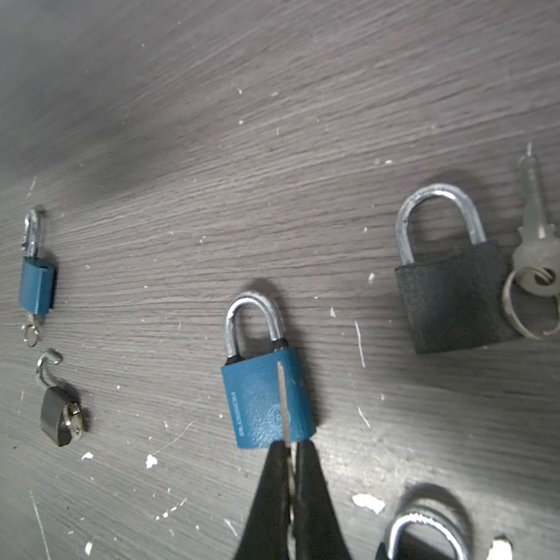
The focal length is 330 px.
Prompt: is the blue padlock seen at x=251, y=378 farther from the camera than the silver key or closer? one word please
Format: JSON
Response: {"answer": "farther"}

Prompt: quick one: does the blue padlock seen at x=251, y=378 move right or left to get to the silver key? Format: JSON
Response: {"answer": "right"}

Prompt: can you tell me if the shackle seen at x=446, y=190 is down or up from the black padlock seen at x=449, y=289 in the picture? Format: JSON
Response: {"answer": "up"}

